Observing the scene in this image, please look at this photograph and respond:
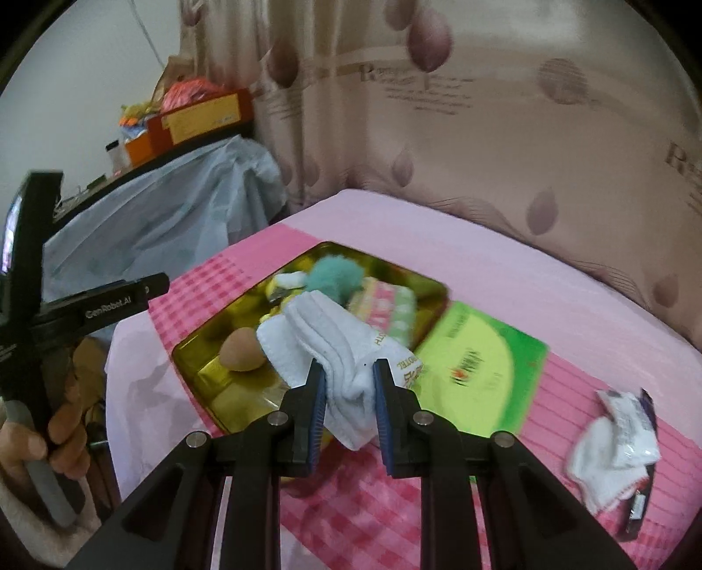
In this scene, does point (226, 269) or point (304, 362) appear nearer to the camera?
point (304, 362)

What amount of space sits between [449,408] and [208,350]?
0.791ft

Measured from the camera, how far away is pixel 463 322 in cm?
20.8

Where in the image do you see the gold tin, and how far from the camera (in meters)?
[202,364], 0.261 meters

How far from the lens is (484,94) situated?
12.07 inches

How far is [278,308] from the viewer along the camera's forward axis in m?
0.27

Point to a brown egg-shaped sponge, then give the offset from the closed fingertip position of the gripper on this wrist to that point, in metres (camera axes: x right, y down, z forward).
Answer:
(239, 350), offset (-0.107, 0.015, 0.115)

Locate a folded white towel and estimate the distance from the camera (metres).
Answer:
(338, 350), 0.123 metres

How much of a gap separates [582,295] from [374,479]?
386 mm

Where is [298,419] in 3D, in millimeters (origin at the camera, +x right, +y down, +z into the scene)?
(-16, 39, 79)

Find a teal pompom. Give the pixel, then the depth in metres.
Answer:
(335, 273), 0.259 metres

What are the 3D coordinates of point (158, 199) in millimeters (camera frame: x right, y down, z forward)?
(-565, -290, 622)

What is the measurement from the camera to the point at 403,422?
0.254 feet

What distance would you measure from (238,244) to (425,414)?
0.46m

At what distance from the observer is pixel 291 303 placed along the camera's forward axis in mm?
143

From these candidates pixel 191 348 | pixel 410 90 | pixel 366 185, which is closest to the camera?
pixel 191 348

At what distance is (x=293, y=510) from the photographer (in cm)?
15.9

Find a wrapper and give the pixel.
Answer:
(636,434)

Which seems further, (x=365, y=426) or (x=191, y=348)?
(x=191, y=348)

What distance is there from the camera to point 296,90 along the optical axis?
1.662 feet

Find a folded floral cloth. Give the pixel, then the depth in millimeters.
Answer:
(386, 307), 273 millimeters

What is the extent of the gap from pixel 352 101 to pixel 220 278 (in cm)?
45.8

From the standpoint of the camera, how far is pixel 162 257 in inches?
27.58
